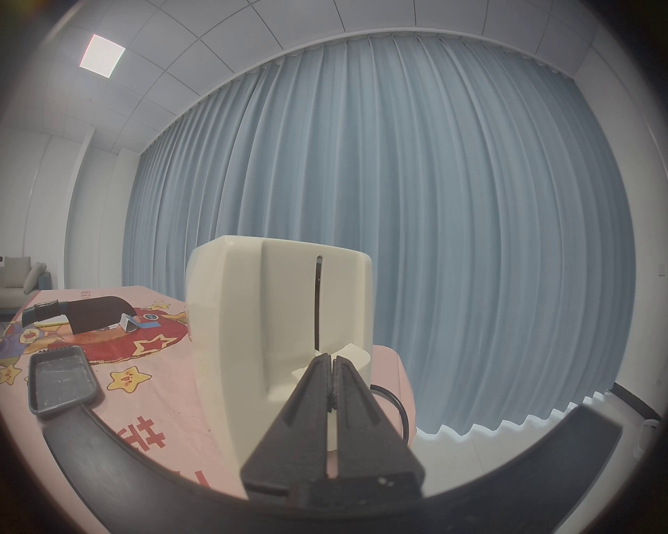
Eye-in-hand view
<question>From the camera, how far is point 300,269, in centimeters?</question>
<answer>Approx. 9.9 centimeters.</answer>
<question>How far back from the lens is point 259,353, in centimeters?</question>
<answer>Approx. 7.8 centimeters.</answer>
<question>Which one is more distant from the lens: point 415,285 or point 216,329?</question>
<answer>Point 415,285.</answer>
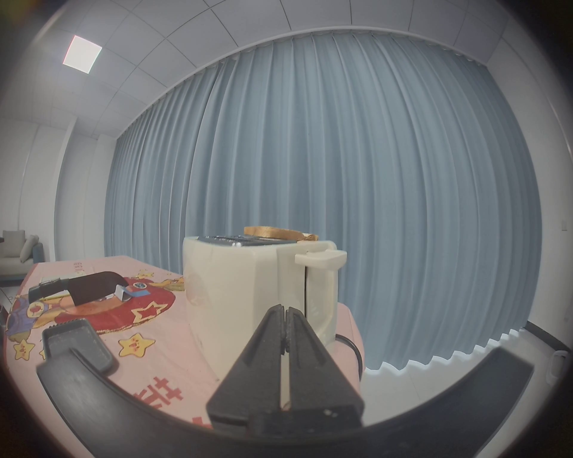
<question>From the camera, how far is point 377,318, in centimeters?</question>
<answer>Approx. 75.5 centimeters.</answer>
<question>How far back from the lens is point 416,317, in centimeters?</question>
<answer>Approx. 67.6 centimeters.</answer>
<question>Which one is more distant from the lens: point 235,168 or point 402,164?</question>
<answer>Point 235,168.</answer>
